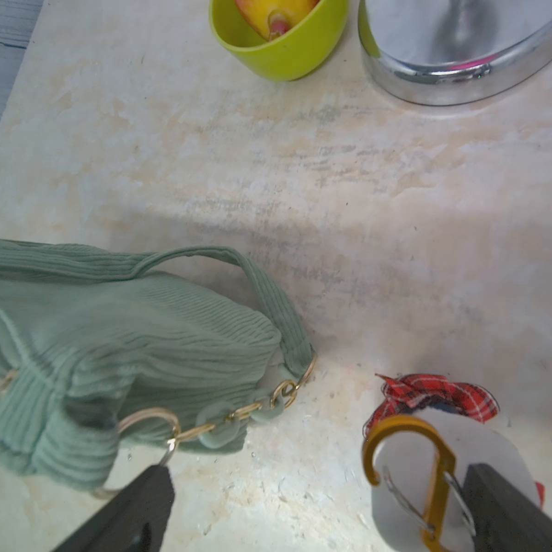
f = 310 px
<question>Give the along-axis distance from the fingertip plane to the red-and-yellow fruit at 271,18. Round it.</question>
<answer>21 cm forward.</answer>
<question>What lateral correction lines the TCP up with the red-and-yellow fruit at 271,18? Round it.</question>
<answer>3 cm to the left, approximately.</answer>
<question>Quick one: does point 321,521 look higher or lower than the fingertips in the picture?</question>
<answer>Point 321,521 is lower in the picture.</answer>
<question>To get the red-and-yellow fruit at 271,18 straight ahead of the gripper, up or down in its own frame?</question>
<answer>Shift up.</answer>
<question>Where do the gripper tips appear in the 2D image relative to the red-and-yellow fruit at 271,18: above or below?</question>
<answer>In the 2D image, the gripper tips are below the red-and-yellow fruit at 271,18.</answer>
